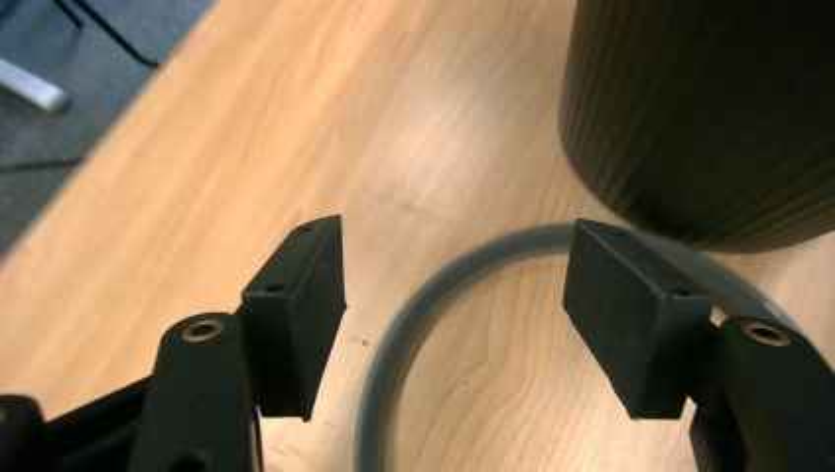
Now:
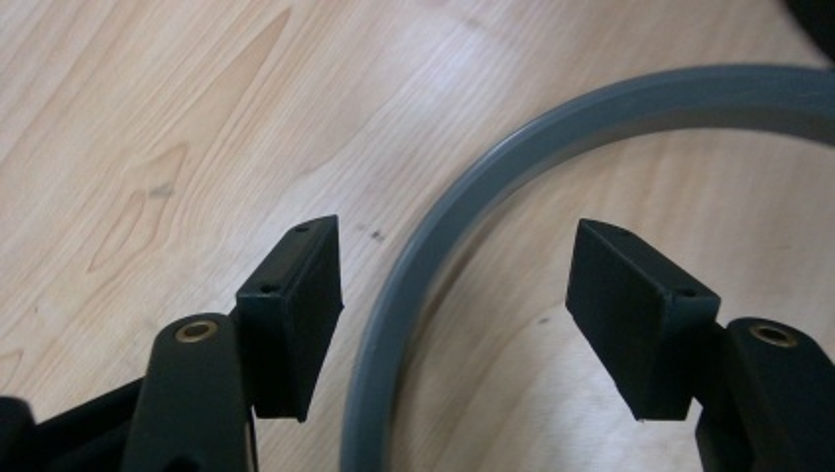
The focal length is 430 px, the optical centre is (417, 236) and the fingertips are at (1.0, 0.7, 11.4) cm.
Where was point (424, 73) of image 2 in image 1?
[383, 241]
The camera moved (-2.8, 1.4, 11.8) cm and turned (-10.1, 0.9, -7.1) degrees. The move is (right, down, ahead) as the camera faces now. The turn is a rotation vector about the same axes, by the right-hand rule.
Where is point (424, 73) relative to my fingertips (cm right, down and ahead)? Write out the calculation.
Same point in image 1: (383, 241)
Lens distortion: small
Without the rotation = (383, 241) rotated by (10.1, -0.9, 7.1) degrees = (380, 160)
Shift in y = 160 - 73 = 87 px
Pixels from centre = 160 - 236 = -76 px
Depth = (focal length * move down - pixels from centre * move ahead) / shift = (430 * 1.4 - (-76) * 11.8) / 87 = (602 - (-896.8)) / 87 = 1498.8 / 87 = 17.2 cm
Right of the camera = (x - centre x) * depth / focal length = (424 - 417) * 17.2 / 430 = 0.3 cm
Down from the camera = (y - centre y) * depth / focal length = (73 - 236) * 17.2 / 430 = -6.5 cm
From the fingertips = (right, down, depth) - fingertips = (0.3, -6.5, 17.2) - (1.0, 0.7, 11.4) = (-0.7, -7.2, 5.8) cm
Is that point where the fingertips would close? no
